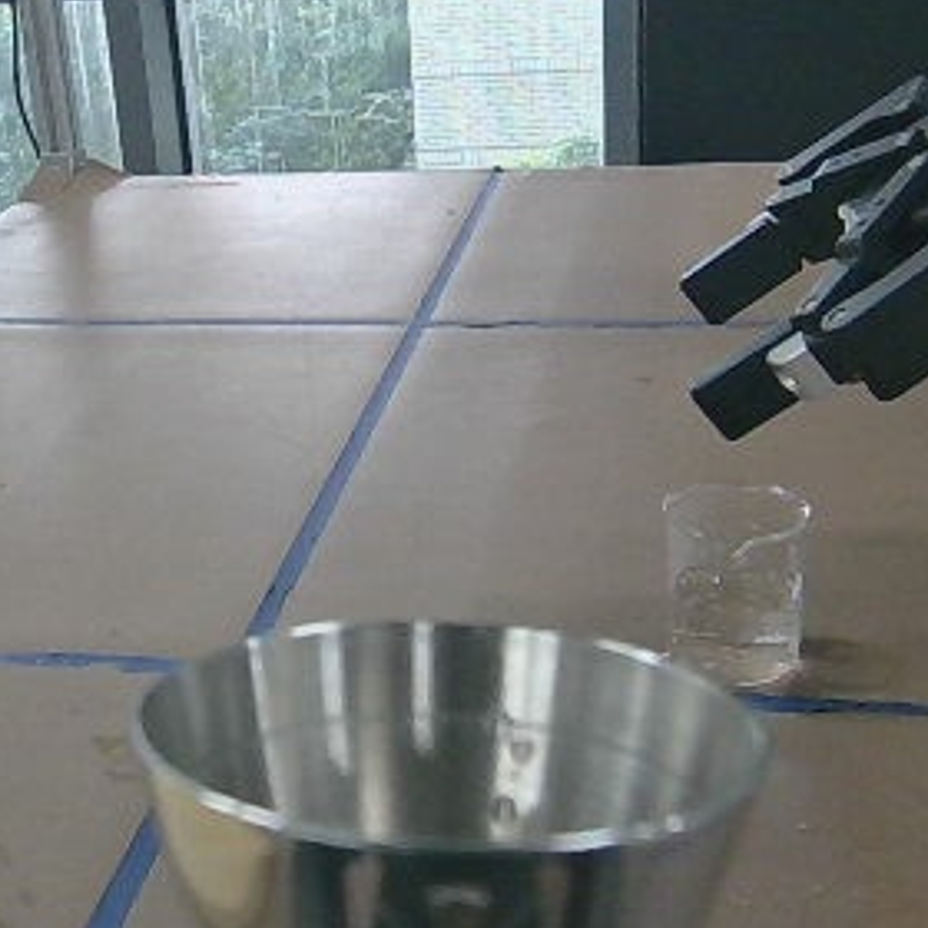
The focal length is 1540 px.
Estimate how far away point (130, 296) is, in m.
1.032
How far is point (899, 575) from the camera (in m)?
0.607
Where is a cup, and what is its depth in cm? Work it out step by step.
Position in the image: (734, 604)
Edge pixels: (671, 586), (803, 586)
Apparent span = 803 - 671 = 132 px
Actual span ≈ 4.5 cm
Depth = focal length × actual span / apparent span = 1540 × 4.5 / 132 = 52.5 cm
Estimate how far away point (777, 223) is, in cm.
56.0
